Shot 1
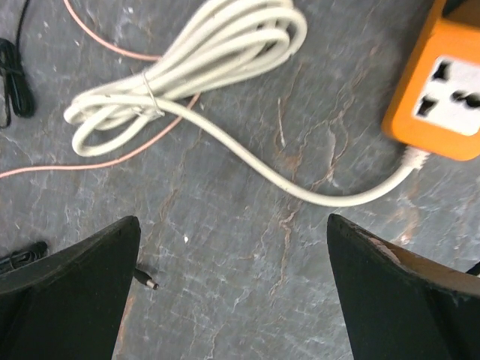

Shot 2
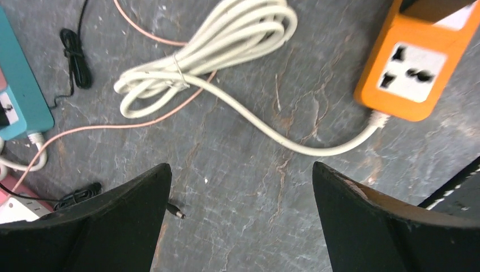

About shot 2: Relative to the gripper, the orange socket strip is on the right.
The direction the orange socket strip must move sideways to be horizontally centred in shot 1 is left.
